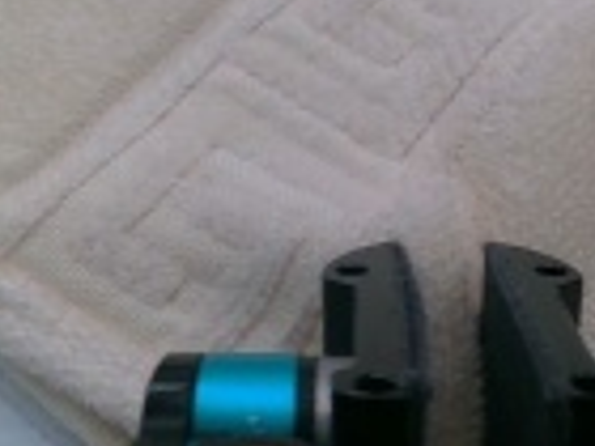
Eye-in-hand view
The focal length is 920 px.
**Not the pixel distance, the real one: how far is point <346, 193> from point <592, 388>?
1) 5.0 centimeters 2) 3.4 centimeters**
1)

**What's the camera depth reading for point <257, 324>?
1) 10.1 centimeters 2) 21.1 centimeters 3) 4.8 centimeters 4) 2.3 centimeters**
1)

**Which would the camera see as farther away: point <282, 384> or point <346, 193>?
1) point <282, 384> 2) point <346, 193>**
2)

